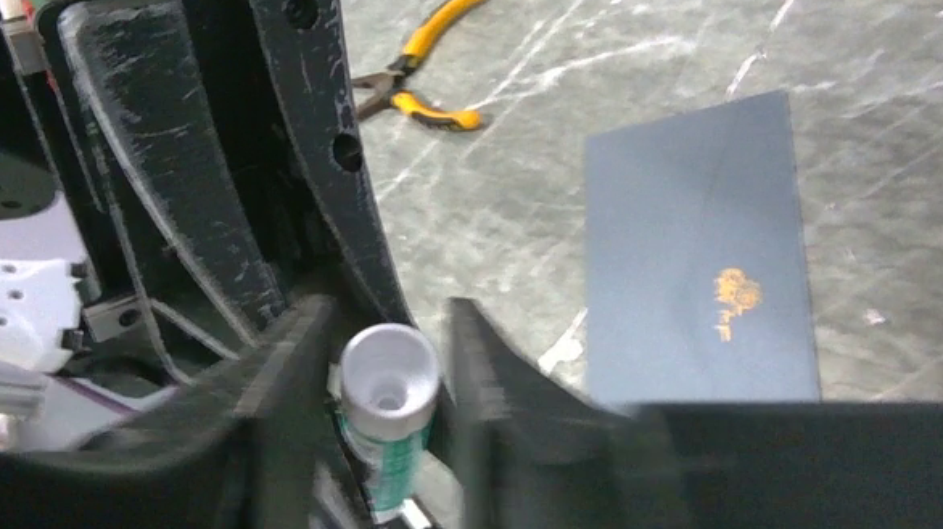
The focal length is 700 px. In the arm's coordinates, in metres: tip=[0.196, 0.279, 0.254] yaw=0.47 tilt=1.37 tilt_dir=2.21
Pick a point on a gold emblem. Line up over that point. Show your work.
Gold emblem: at (739, 290)
Going straight down, the gripper lands at: (750, 437)
Offset right in the picture ≈ 0.009 m
Offset up in the picture ≈ 0.068 m
Picture right, in the arm's axes = (cos(yaw), sin(yaw)) = (cos(0.47), sin(0.47)) = (0.892, 0.453)
Picture up, in the arm's axes = (-sin(yaw), cos(yaw)) = (-0.453, 0.892)
Move = offset right × picture right + offset up × picture up = 0.009 × (0.892, 0.453) + 0.068 × (-0.453, 0.892) = (-0.023, 0.065) m
Goal = tip + move = (0.196, 0.279) + (-0.023, 0.065) = (0.173, 0.344) m
Distance to move = √((-0.023)² + 0.065²) = 0.069 m
Already lined up (within 0.02 m)? 0.069 ≥ 0.02, so no
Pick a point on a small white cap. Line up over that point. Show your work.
Small white cap: at (388, 364)
Going straight down, the gripper lands at: (750, 437)
Offset right in the picture ≈ 0.000 m
Offset up in the picture ≈ -0.013 m (as if seen from straight overhead; perspective puts the point's pixel above the landing spot)
Picture right, in the arm's axes = (cos(yaw), sin(yaw)) = (cos(0.47), sin(0.47)) = (0.892, 0.453)
Picture up, in the arm's axes = (-sin(yaw), cos(yaw)) = (-0.453, 0.892)
Move = offset right × picture right + offset up × picture up = 0.000 × (0.892, 0.453) + (-0.013) × (-0.453, 0.892) = (0.006, -0.012) m
Goal = tip + move = (0.196, 0.279) + (0.006, -0.012) = (0.202, 0.267) m
Distance to move = √(0.006² + (-0.012)²) = 0.013 m
Already lined up (within 0.02 m)? 0.013 < 0.02, so yes
